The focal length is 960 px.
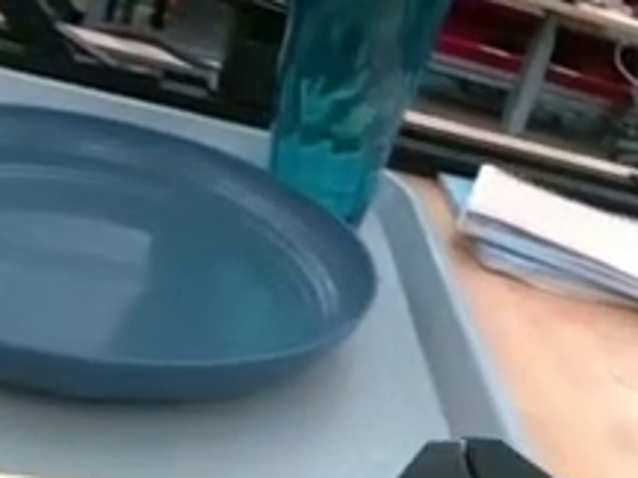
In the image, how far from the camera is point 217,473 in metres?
0.326

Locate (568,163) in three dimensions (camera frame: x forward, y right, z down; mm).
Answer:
(783, 204, -60)

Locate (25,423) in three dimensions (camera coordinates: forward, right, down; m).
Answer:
(0.325, -0.098, 0.062)

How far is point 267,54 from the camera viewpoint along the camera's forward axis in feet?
2.127

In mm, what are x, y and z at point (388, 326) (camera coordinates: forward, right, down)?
(461, 34, 42)

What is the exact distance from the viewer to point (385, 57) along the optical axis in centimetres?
50.8

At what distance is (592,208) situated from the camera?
2.191ft

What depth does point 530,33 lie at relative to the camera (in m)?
3.499

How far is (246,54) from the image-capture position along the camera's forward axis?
652 millimetres

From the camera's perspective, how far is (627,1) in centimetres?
361.8

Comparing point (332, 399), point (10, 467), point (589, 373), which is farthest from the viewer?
point (589, 373)

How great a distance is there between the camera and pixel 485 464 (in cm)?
9.6

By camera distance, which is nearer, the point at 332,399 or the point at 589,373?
the point at 332,399

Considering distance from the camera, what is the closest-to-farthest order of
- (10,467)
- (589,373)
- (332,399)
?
1. (10,467)
2. (332,399)
3. (589,373)

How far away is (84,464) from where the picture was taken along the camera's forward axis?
314 millimetres

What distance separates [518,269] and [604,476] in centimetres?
19.3

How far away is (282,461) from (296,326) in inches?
3.13

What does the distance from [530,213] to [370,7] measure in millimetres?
193

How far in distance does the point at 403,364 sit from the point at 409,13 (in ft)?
0.601

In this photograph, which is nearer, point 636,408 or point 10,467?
point 10,467

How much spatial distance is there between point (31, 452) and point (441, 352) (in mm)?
191

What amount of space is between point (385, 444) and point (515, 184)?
339 millimetres
